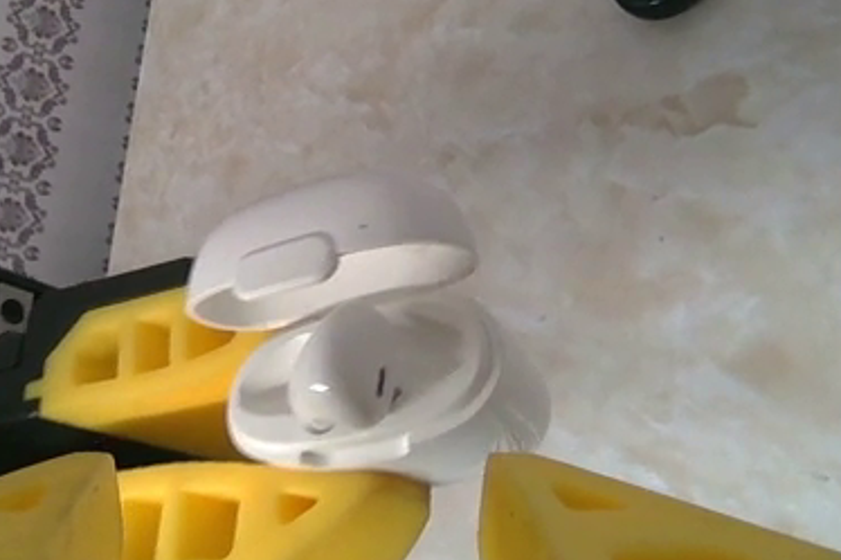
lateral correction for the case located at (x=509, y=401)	Right
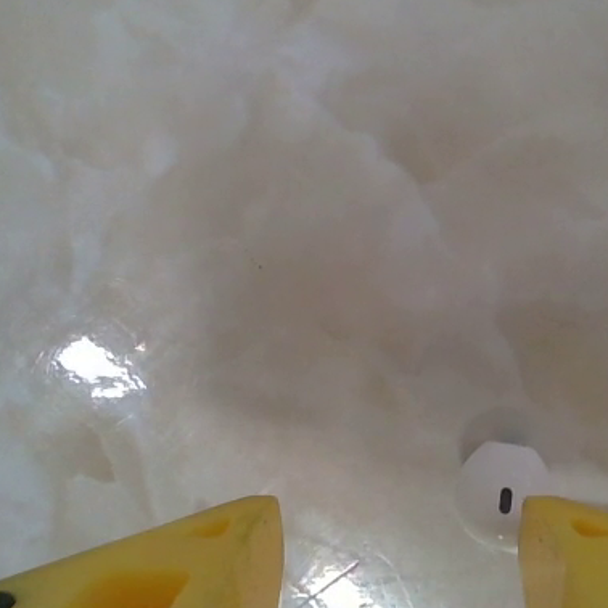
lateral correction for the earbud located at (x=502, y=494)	Right
